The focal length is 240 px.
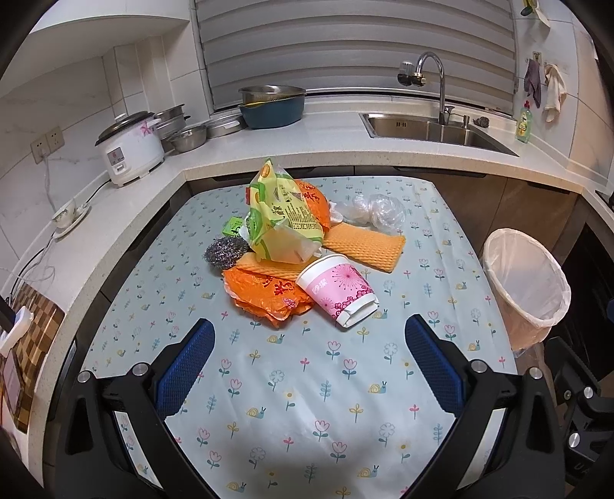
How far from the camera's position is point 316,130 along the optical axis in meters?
0.73

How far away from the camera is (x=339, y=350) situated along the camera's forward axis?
257 millimetres

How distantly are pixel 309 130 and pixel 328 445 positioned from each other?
32.35 inches

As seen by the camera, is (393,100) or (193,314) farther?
(393,100)

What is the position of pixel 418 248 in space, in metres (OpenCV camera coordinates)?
(0.183, 0.000, 0.364)

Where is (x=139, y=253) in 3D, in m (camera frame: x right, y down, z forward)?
(-0.396, 0.010, 0.456)

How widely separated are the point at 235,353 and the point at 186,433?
128 mm

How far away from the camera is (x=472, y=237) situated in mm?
690

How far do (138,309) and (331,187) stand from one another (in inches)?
19.36

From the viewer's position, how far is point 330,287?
283 millimetres

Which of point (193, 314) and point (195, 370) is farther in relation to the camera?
point (193, 314)

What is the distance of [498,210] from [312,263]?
718mm

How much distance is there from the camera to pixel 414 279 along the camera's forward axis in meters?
0.32

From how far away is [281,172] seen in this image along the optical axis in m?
0.37

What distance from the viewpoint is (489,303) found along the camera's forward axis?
0.26 m

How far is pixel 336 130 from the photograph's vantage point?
70.8 cm

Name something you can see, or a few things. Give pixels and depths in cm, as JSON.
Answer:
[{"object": "orange bag", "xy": [265, 294], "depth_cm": 29.3}, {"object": "orange cloth", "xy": [365, 246], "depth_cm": 35.3}, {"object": "pink cup", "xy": [338, 290], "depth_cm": 28.2}, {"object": "green-yellow bag", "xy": [282, 223], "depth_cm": 26.7}, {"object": "steel scourer", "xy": [226, 251], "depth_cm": 35.3}]

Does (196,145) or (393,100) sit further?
(393,100)
